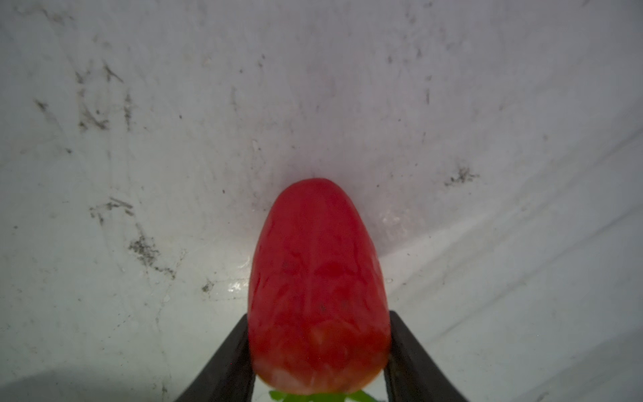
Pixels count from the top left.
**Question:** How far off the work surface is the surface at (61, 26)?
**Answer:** 0.0 inches

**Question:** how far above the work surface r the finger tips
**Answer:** 1.1 inches

